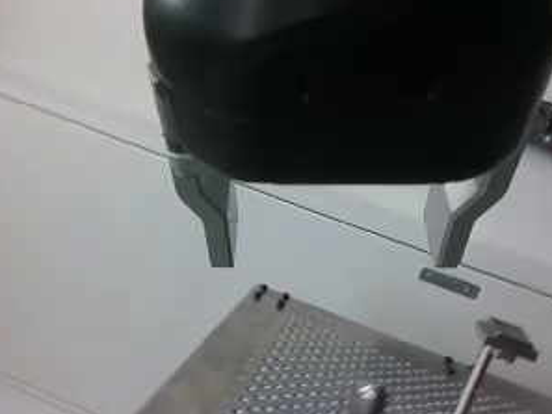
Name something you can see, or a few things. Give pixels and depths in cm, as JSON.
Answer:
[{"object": "clamp-headed post", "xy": [502, 342], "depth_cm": 47.2}]

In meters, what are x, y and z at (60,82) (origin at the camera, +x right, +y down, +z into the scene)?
(-0.540, -0.312, 1.450)

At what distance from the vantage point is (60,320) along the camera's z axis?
135.1cm

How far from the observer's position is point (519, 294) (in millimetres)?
1097

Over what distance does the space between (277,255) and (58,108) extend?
57.7 centimetres

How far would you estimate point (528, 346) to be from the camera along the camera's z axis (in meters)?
0.468

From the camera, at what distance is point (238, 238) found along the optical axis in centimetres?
121.0

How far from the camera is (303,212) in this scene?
1.165 metres

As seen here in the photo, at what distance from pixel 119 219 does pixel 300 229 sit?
408 mm

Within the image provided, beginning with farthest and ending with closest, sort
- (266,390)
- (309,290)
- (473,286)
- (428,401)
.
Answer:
(309,290), (473,286), (428,401), (266,390)

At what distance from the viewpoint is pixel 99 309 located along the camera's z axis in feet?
4.338

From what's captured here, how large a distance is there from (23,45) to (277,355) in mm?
1232

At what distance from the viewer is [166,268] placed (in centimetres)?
126.3

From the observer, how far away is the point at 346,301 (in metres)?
1.183

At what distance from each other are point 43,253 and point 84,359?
0.270 meters

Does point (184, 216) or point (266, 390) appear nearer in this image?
point (266, 390)

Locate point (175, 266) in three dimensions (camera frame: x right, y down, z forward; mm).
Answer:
(-223, 132, 1257)

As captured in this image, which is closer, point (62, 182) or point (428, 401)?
point (428, 401)
